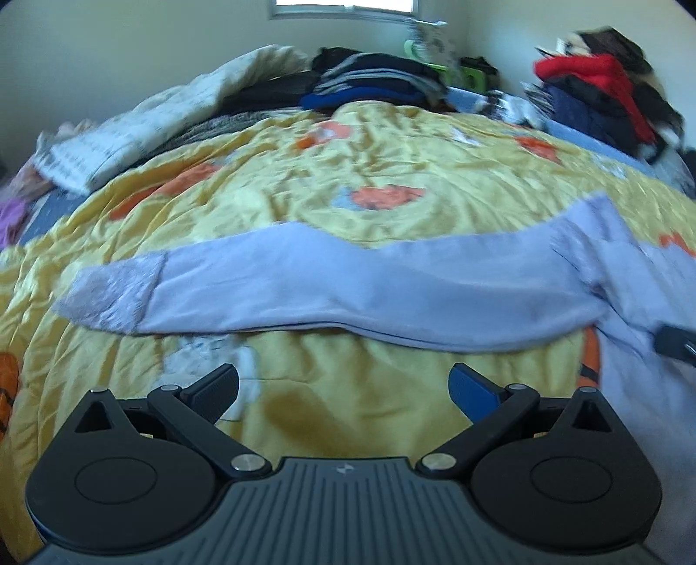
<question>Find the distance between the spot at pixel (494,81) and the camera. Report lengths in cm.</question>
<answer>about 191.0 cm</answer>
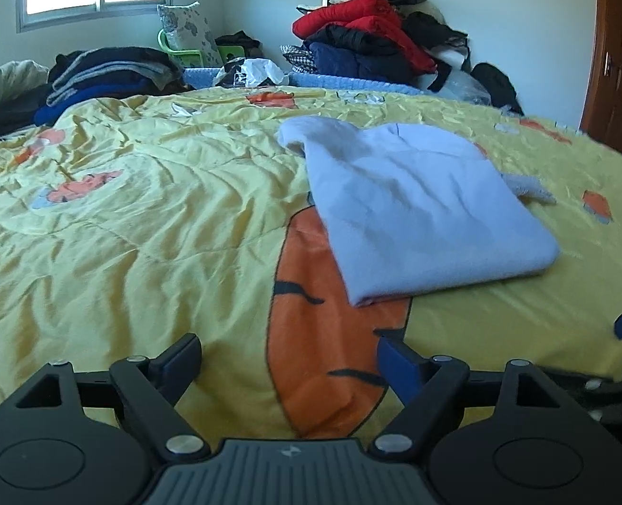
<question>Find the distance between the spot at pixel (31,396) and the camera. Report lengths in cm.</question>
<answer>about 6.5 cm</answer>
